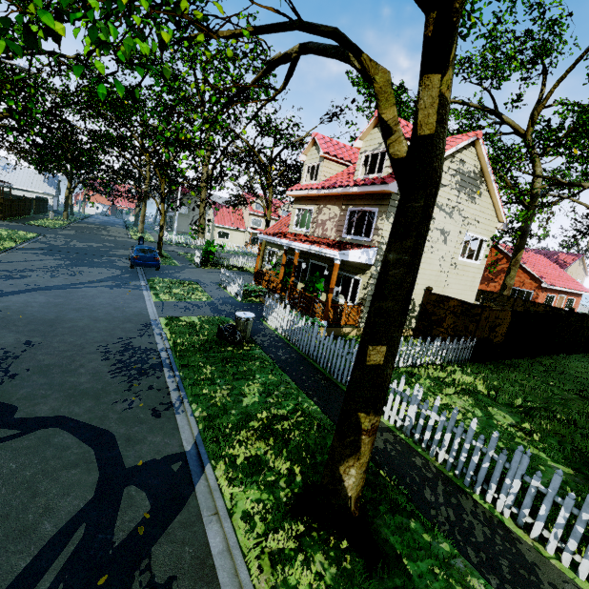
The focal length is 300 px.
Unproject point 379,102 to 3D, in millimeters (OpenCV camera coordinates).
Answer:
(1133, -2557, 4061)

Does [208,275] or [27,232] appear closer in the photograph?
[208,275]

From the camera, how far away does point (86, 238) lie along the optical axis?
2916 centimetres

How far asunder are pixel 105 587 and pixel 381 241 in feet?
39.9

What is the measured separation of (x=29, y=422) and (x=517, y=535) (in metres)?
8.11

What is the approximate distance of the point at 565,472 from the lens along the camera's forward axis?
21.0 ft

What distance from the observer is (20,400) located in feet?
18.5

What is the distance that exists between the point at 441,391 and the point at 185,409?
732 cm

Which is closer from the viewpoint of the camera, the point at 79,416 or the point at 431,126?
the point at 431,126

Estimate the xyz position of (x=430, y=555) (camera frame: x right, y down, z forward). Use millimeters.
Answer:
(1812, 3481, 4104)

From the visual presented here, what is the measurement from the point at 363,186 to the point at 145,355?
34.3 ft

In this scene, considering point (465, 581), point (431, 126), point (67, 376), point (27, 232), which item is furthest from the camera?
point (27, 232)

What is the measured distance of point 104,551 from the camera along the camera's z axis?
3.51 m

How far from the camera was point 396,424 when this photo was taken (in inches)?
274

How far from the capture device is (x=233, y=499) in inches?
173

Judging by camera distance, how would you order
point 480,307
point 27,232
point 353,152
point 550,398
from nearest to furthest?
point 550,398
point 480,307
point 353,152
point 27,232

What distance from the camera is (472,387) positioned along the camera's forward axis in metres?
9.85

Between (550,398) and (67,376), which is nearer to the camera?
(67,376)

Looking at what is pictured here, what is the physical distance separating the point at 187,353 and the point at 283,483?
16.8ft

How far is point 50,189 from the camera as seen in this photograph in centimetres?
5209

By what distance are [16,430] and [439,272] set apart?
51.6 ft

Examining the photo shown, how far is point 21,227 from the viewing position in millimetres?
28446

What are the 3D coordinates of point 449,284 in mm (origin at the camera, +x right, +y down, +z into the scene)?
(7875, -513, 15600)
